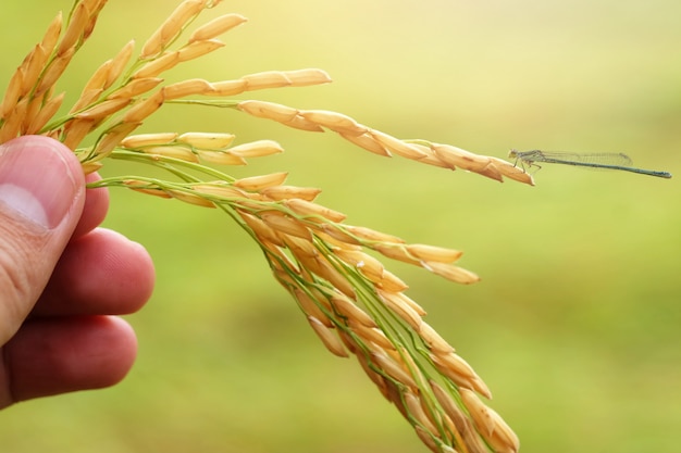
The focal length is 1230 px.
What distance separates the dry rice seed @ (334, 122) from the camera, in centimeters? 17.7 cm.
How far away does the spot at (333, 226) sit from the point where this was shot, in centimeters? 17.5 cm.
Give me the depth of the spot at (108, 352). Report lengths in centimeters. 25.5 cm.
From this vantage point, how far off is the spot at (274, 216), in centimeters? 17.8 cm.
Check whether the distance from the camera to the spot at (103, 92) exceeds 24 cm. Nope.
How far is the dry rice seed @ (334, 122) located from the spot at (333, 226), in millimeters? 15 mm.
